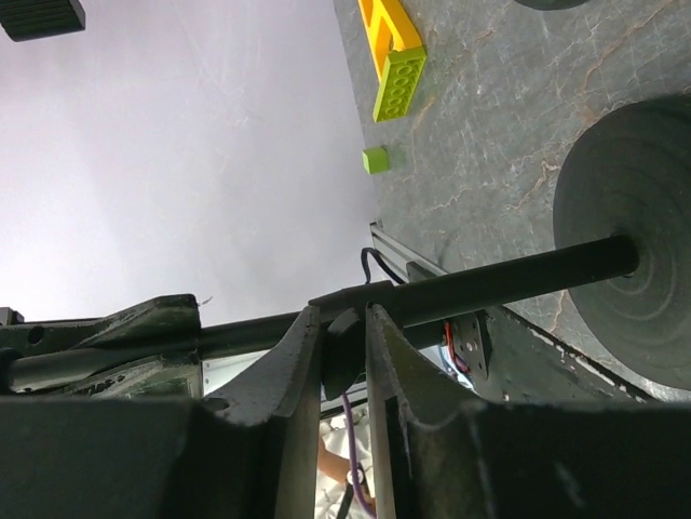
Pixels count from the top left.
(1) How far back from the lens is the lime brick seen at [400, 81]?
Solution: 40.8 centimeters
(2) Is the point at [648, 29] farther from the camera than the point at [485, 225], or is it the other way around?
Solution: the point at [485, 225]
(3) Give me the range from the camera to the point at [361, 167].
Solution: 75.6 centimeters
